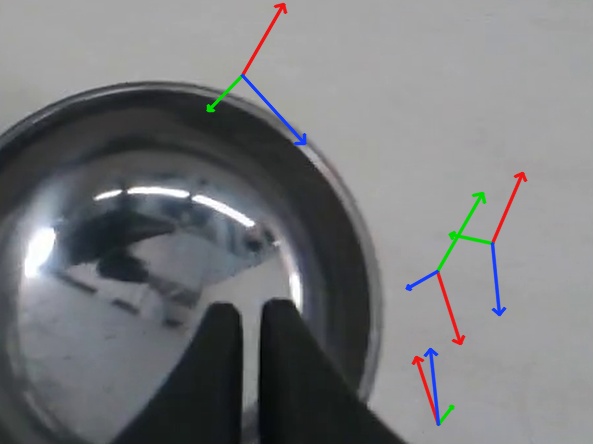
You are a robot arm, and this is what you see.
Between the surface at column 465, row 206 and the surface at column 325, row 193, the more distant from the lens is the surface at column 465, row 206.
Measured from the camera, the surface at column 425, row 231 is 267 mm away.
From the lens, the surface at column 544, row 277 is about 260 mm away.
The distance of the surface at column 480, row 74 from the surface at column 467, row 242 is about 79 mm.
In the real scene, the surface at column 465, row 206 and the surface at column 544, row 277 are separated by 40 mm, point to point.
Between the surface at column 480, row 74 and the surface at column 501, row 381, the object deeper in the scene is the surface at column 480, row 74.
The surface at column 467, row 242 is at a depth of 265 mm.
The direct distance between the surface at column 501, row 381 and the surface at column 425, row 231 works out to 61 mm.
